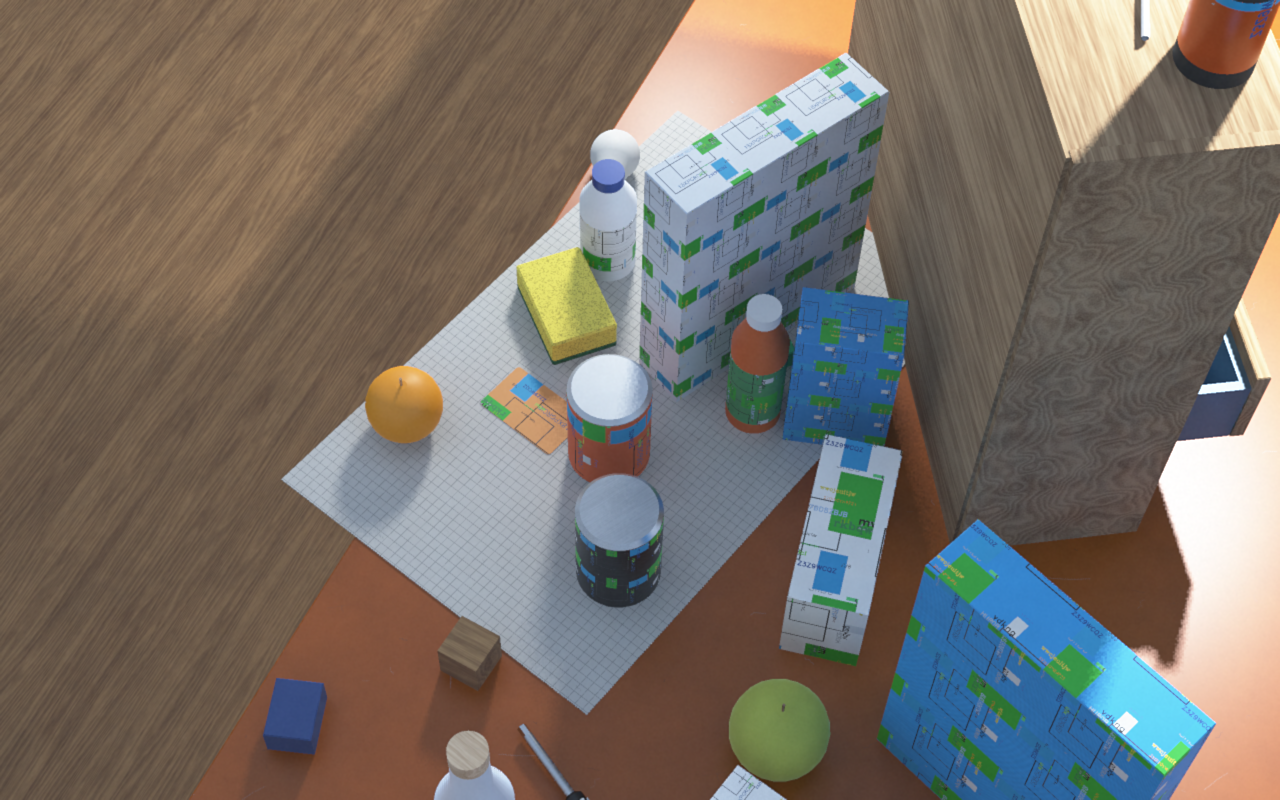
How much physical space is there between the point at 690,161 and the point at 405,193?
1.38 meters

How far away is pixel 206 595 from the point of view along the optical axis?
2.62m

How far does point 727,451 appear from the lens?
1.84 metres

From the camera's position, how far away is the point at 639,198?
2.00 m

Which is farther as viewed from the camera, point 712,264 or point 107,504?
point 107,504

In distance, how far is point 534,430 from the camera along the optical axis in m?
1.85

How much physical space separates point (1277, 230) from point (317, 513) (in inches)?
51.20

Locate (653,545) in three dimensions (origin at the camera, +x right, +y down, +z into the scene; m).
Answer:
(0.011, 0.121, 1.683)

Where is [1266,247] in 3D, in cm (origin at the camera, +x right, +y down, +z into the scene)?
(61.1, -14.9, 198.0)

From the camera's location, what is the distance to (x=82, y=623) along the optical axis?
8.512 ft

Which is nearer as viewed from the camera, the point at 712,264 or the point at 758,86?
the point at 712,264

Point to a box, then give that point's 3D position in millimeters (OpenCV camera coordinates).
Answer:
[840, 550], at (166, 124, 1679)

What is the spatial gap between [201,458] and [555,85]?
815 millimetres

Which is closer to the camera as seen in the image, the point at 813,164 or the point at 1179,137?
the point at 1179,137

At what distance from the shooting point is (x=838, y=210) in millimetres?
1805

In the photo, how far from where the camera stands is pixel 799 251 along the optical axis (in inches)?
71.36

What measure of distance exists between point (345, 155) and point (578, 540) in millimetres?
1465

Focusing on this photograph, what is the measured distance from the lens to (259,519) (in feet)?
8.80
